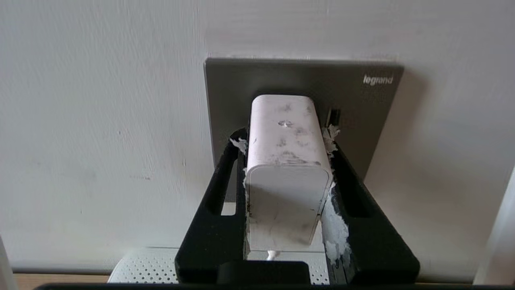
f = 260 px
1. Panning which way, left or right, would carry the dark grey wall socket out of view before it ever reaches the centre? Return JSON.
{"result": "left"}
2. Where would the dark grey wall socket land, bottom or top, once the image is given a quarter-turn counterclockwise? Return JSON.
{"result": "top"}
